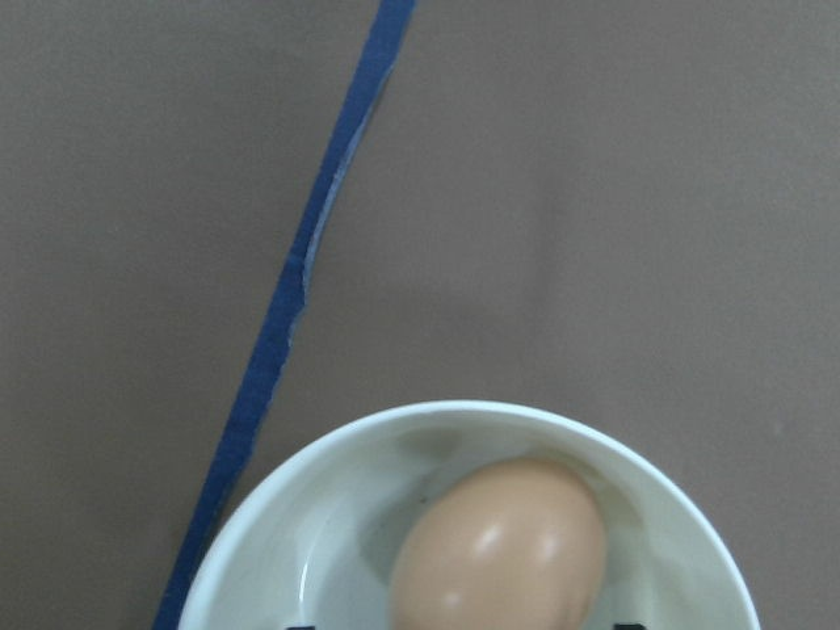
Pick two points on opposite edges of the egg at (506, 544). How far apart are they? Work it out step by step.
Real size ≈ 5.1 cm
Edges: (403, 544), (607, 544)
Apparent size = 607 − 403 = 204 px
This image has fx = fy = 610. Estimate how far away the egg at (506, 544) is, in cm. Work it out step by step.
Distance from the camera = focal length × real size ÷ apparent size = 610 × 5.1 ÷ 204 = 15.2 cm
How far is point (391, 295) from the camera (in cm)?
17.5
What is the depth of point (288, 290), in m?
0.176
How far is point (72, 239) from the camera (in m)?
0.178
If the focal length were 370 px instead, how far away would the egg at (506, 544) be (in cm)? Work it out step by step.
Distance from the camera = focal length × real size ÷ apparent size = 370 × 5.1 ÷ 204 = 9.2 cm
